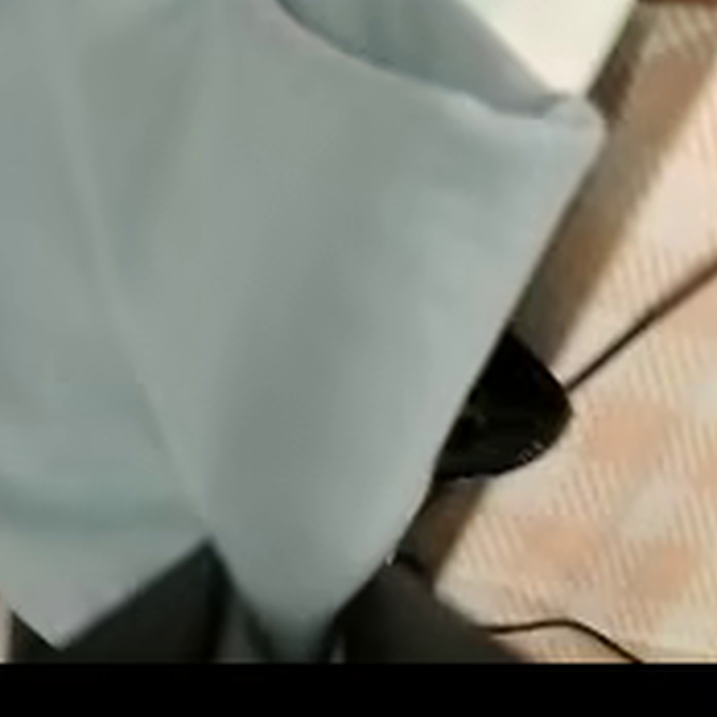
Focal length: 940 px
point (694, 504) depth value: 51.4 cm
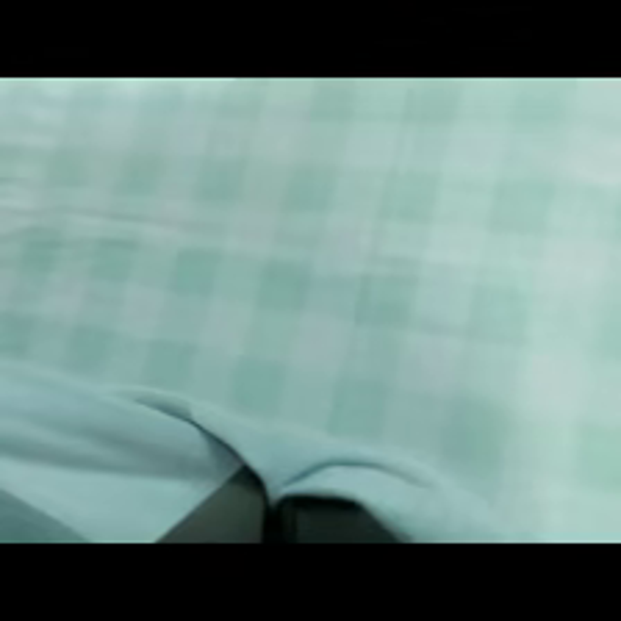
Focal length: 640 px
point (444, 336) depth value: 44.5 cm
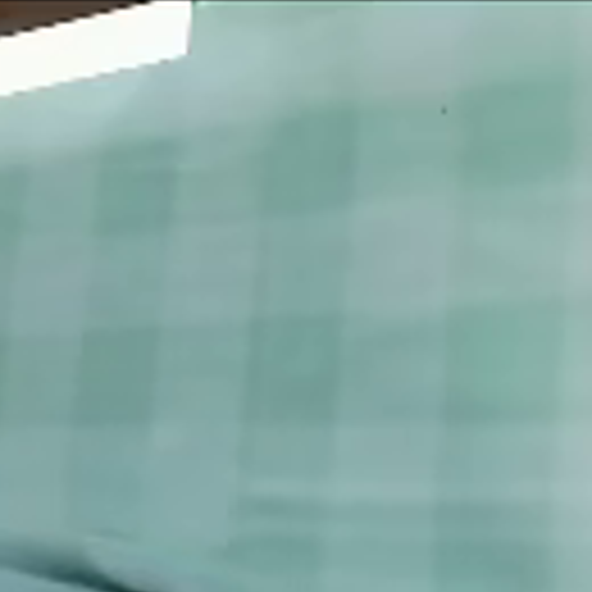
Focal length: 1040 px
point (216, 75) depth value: 43.1 cm
